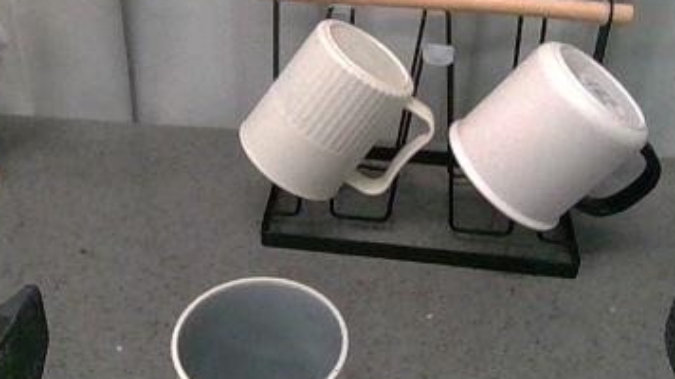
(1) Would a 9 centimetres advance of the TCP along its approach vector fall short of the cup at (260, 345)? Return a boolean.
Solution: true
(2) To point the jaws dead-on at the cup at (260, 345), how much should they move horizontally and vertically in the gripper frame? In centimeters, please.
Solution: left 1.8; down 21.6
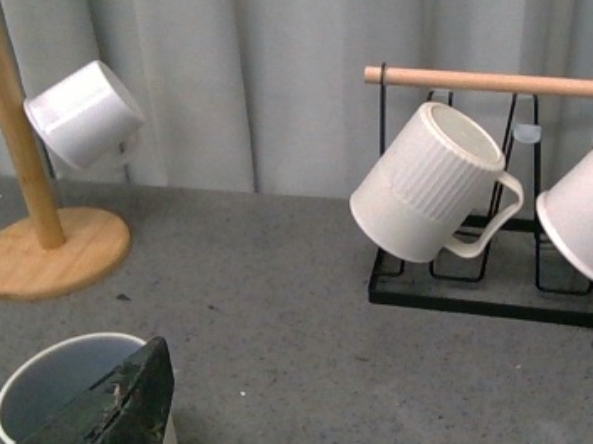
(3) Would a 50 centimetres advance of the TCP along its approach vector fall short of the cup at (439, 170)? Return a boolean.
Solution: false
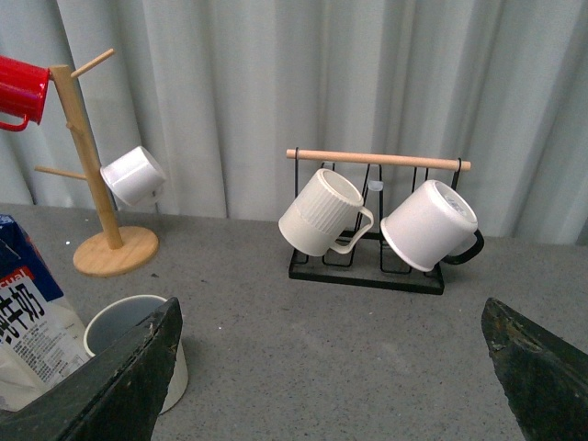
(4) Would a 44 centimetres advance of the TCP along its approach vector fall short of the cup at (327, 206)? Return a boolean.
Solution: false
